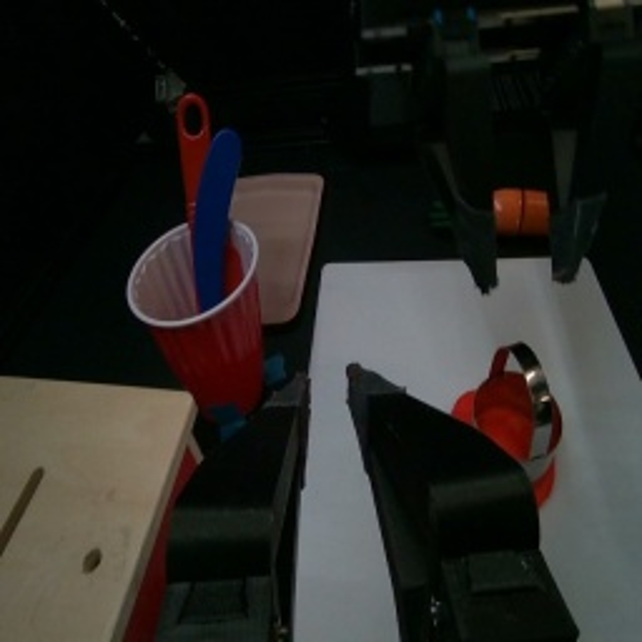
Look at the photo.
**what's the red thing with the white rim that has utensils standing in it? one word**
cup

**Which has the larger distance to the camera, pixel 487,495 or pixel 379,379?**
Pixel 379,379

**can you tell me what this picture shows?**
a robot's black gripper reaches over a white board with a metal cutter and some red stuff on it, next to a red cup of utensils, a pinkish tray and a wooden box.

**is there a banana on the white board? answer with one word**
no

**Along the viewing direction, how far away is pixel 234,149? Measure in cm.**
31.4 centimetres

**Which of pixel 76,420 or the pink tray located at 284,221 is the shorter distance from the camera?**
Pixel 76,420

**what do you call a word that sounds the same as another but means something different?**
it's called a homophone.

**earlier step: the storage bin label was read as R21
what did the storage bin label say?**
the storage bin label said R21.

